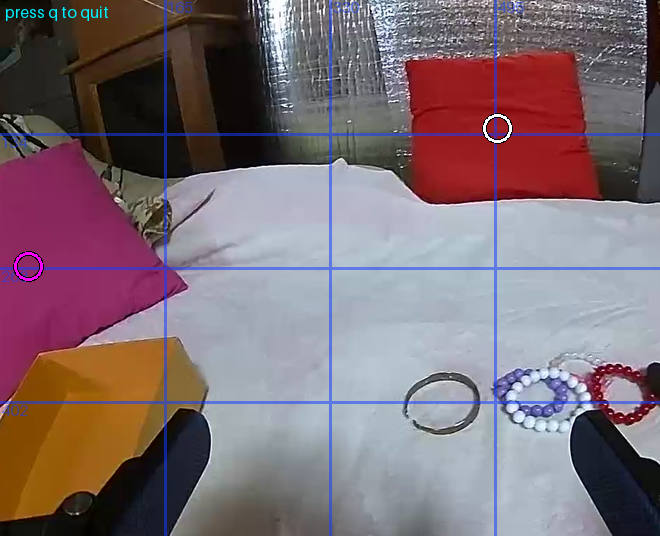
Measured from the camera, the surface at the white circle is 80.4 centimetres away.
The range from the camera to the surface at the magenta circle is 47.3 centimetres.
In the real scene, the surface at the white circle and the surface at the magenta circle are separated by 87.8 centimetres, point to point.
